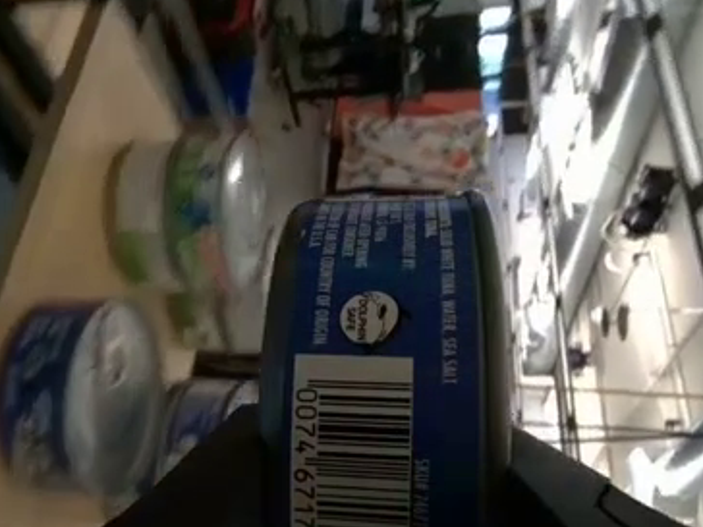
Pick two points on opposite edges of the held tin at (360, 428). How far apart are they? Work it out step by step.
Real size ≈ 3.3 cm
Edges: (259, 428), (508, 428)
Apparent size = 508 − 259 = 249 px
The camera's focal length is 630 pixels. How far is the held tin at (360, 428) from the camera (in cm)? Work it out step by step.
Depth = focal length × real size ÷ apparent size = 630 × 3.3 ÷ 249 = 8.3 cm
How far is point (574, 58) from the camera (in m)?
4.62
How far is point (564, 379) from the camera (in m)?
4.82
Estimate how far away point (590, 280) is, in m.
4.81
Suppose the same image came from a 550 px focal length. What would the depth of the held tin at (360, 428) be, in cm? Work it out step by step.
Depth = focal length × real size ÷ apparent size = 550 × 3.3 ÷ 249 = 7.3 cm
